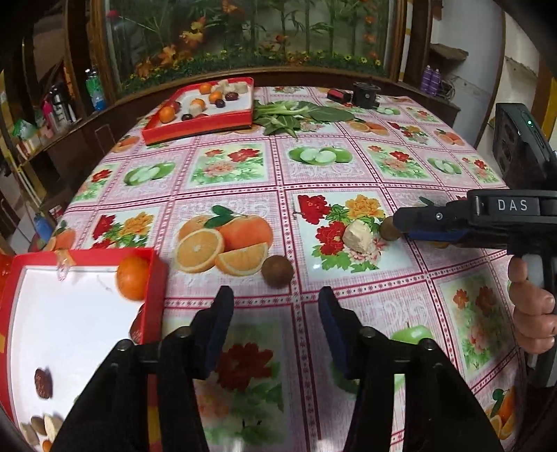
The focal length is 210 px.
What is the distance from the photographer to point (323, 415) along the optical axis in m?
0.097

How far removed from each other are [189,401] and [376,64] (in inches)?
63.08

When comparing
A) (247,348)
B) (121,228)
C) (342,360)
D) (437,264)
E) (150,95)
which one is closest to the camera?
(342,360)

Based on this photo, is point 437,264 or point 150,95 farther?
point 150,95

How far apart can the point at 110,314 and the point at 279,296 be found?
141 mm

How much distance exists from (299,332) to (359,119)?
1.364 ft

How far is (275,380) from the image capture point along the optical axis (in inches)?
4.51

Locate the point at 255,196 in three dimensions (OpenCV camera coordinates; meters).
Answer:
(-0.021, -0.041, 0.220)

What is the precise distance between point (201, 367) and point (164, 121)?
0.450m

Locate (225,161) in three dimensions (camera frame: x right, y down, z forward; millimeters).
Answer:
(-66, -96, 263)

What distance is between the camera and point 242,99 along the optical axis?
0.411 m

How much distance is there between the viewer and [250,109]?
297 mm

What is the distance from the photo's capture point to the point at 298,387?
4.38 inches

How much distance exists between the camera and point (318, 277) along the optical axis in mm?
162

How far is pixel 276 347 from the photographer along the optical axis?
0.129m

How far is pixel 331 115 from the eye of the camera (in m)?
0.361
